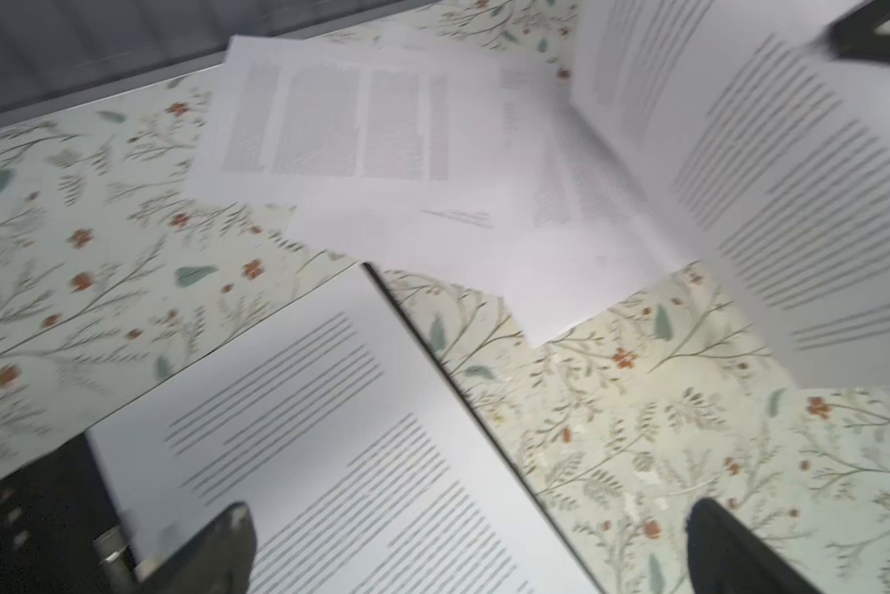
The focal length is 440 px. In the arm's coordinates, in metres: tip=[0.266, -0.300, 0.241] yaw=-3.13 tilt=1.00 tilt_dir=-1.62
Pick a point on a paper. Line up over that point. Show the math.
Paper: at (871, 199)
Going straight down, the gripper lands at: (434, 543)
Offset right in the image ≈ 0.196 m
Offset up in the image ≈ 0.129 m
Image right, in the arm's axes = (cos(yaw), sin(yaw)) = (cos(-3.13), sin(-3.13)) = (-1.000, -0.012)
Image up, in the arm's axes = (-sin(yaw), cos(yaw)) = (0.012, -1.000)
Move = offset right × image right + offset up × image up = 0.196 × (-1.000, -0.012) + 0.129 × (0.012, -1.000) = (-0.194, -0.131) m
New position = tip + move = (0.266, -0.300) + (-0.194, -0.131) = (0.072, -0.431) m
Length of the move = √((-0.194)² + (-0.131)²) = 0.234 m
Lined up before moving (within 0.02 m)? 0.234 ≥ 0.02, so no
